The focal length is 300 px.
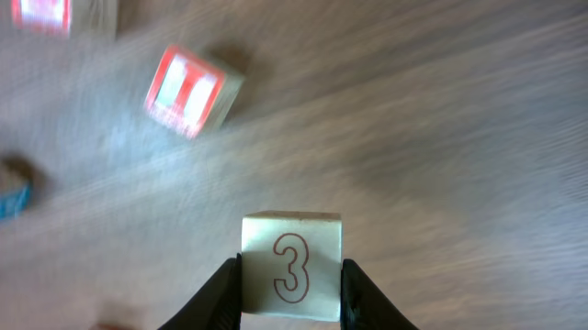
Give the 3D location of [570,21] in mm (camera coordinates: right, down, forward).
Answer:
(126, -64, 133)

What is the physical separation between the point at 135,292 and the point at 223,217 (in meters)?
0.093

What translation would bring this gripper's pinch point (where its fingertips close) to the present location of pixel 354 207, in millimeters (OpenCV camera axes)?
(36, -10, 76)

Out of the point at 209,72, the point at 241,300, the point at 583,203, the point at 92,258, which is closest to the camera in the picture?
the point at 241,300

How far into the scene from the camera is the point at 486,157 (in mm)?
154

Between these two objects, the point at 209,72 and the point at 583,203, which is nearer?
the point at 209,72

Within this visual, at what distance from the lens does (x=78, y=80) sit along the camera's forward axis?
0.562 ft

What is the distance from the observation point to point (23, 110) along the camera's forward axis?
7.09 inches

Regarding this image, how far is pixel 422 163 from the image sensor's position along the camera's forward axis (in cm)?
15.9

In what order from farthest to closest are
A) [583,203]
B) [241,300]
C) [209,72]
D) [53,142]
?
1. [53,142]
2. [583,203]
3. [209,72]
4. [241,300]

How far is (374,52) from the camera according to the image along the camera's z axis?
0.148m

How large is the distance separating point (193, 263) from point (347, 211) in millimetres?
106

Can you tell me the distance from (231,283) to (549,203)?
0.172 meters

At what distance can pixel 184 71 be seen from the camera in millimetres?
133

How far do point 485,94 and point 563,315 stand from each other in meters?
0.138

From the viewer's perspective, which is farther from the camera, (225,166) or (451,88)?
(225,166)

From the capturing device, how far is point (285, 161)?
169 millimetres

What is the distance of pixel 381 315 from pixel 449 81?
0.128 meters

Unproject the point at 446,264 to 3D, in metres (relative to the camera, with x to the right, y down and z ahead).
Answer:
(0.090, 0.059, 0.172)

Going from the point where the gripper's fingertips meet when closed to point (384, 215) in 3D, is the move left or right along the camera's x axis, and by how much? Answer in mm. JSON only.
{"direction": "right", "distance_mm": 53}

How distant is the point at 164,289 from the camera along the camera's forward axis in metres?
0.203

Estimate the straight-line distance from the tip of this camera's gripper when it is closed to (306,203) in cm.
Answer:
8.0

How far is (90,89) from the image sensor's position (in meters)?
0.172

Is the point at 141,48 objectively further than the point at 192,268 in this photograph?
No

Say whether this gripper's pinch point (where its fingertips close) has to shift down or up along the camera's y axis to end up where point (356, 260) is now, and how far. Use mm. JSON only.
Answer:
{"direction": "down", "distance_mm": 24}

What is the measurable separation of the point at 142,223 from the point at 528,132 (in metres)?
0.225

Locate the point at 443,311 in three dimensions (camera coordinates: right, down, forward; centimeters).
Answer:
(9.3, 9.0, 18.0)
